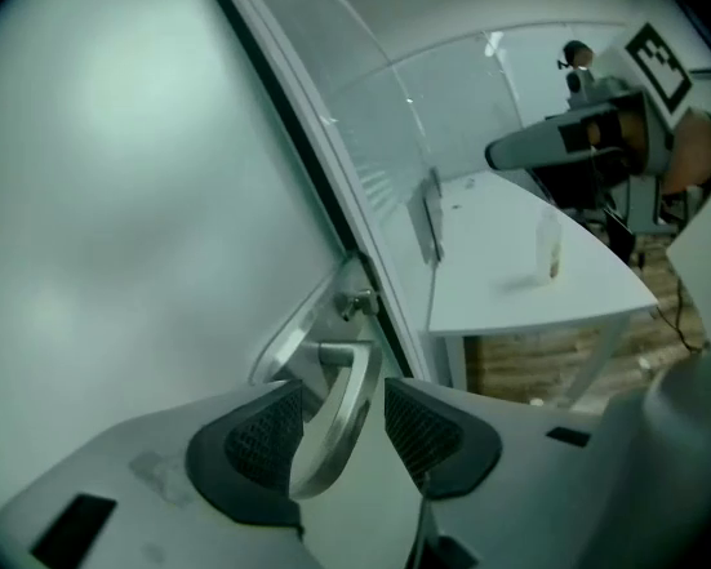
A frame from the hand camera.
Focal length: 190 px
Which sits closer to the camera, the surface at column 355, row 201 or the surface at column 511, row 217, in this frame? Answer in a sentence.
From the camera's viewpoint, the closer of the surface at column 355, row 201 and the surface at column 511, row 217 is the surface at column 355, row 201.
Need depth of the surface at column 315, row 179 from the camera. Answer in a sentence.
The z-distance from the camera to the surface at column 315, row 179 is 203mm.
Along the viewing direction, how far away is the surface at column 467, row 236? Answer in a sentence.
The estimated depth of the surface at column 467, row 236 from the camera is 782mm.
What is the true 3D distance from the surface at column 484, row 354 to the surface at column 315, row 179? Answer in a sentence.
The vector from the surface at column 484, row 354 to the surface at column 315, row 179 has a length of 1313mm.
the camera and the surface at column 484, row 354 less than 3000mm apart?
Yep
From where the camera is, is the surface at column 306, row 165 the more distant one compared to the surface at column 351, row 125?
Nope
